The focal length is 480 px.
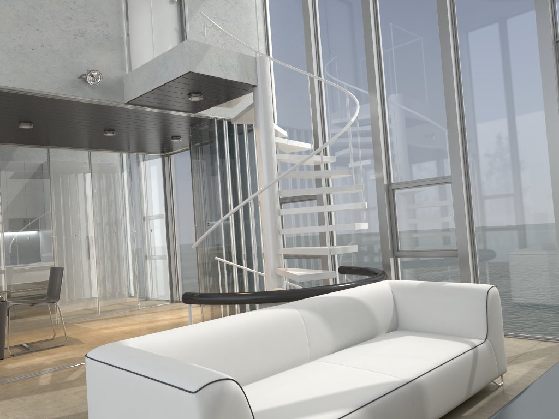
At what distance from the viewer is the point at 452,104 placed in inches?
193

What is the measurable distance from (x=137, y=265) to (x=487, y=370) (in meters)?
6.34

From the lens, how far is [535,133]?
176 inches

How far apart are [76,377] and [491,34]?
507 centimetres

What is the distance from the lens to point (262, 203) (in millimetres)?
5013

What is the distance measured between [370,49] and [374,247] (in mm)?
2306

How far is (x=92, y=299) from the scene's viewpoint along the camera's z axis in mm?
7697

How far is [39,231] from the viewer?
7190mm

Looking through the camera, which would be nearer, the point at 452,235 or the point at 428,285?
the point at 428,285

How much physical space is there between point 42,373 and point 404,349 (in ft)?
11.2

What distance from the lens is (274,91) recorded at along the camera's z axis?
689 cm

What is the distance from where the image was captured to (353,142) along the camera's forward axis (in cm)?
594

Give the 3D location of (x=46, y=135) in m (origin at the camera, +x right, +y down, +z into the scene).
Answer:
(-3.18, -1.01, 6.61)

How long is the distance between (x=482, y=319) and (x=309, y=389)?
4.88 ft

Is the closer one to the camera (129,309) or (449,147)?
(449,147)

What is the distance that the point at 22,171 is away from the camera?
7.10 m

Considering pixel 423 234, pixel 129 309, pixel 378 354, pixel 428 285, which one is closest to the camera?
pixel 378 354

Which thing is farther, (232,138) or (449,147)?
(232,138)

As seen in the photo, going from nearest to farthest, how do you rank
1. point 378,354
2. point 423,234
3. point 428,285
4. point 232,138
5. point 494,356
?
point 378,354 → point 494,356 → point 428,285 → point 423,234 → point 232,138

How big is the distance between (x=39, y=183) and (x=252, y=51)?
372 cm

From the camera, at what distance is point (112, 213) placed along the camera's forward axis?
26.3 ft

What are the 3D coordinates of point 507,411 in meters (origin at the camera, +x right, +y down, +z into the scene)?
(0.93, 0.83, 1.98)

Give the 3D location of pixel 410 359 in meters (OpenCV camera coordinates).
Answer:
(0.77, 0.88, 2.84)
